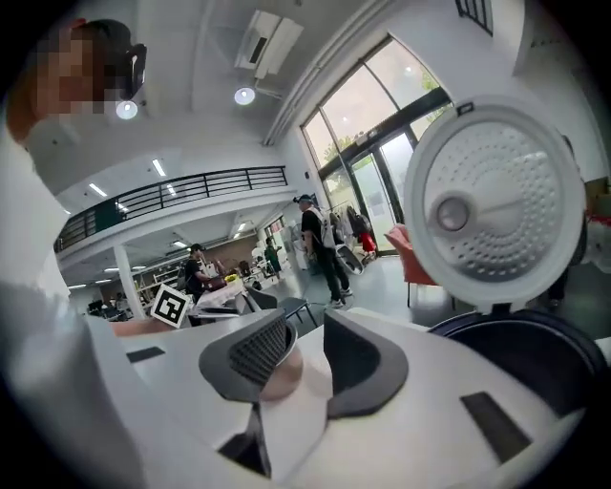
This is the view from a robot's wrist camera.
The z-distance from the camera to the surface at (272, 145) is 16 feet.
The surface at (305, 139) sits 13 feet from the camera.
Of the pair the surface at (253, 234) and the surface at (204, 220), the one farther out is the surface at (253, 234).
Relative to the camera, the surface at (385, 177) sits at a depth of 9 feet.
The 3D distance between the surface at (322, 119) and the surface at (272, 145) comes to 8 feet.
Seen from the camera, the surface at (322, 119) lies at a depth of 11 feet.
